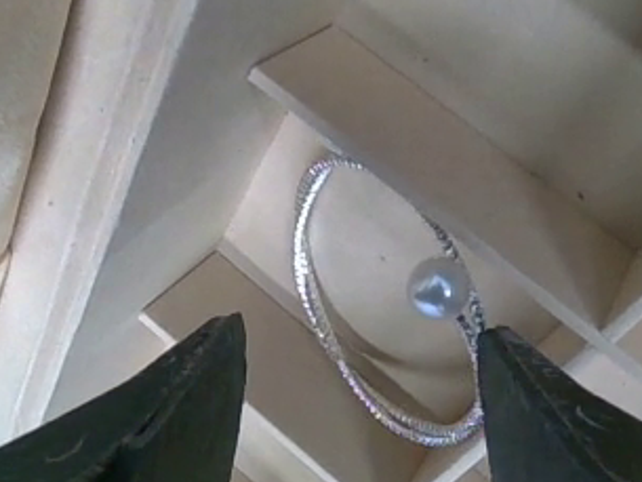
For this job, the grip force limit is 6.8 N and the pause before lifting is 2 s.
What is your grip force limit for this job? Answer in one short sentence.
My grip force limit is 6.8 N.
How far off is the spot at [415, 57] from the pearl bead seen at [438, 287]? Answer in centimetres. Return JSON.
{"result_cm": 5.2}
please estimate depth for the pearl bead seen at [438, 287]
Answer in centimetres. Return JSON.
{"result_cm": 18.6}
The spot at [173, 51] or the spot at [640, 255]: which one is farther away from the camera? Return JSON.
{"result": "spot at [640, 255]"}
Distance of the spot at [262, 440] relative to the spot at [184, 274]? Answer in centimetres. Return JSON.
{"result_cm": 6.8}
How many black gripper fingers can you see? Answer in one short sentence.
I can see two black gripper fingers.
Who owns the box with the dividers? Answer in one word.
Unknown
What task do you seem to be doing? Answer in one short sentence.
I seem to be picking up or placing a silvery loop with a pearly bead in a divided box.
